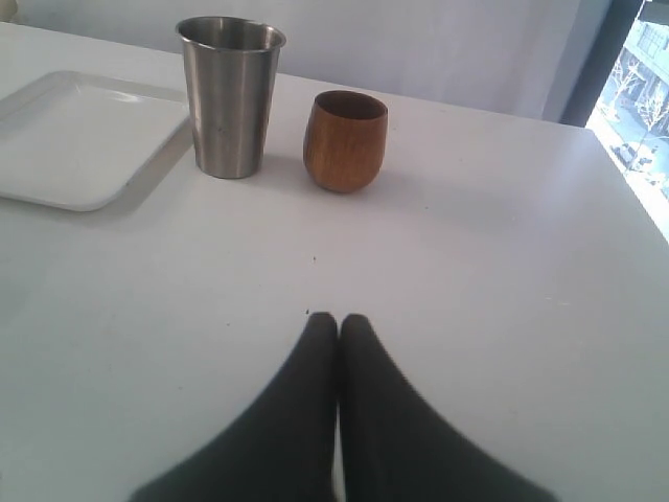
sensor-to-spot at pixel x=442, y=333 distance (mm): 359
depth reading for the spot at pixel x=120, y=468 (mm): 255
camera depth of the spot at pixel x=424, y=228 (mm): 467
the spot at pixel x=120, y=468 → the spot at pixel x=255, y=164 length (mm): 303
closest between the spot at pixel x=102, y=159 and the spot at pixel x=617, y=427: spot at pixel x=617, y=427
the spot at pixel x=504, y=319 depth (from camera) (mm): 380
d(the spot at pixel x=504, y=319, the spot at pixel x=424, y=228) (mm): 118
